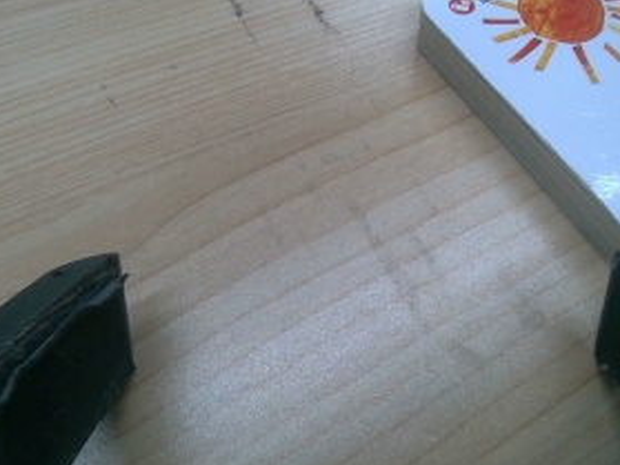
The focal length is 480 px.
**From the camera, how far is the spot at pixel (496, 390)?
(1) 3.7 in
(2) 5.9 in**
(1)

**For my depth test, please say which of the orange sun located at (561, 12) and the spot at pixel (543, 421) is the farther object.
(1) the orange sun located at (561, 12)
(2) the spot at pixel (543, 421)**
(1)

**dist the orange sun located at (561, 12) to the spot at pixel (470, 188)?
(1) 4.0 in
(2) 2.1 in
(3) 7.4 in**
(2)

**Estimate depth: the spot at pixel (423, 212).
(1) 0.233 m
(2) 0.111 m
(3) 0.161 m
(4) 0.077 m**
(2)

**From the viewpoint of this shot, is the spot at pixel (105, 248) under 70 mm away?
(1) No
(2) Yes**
(1)

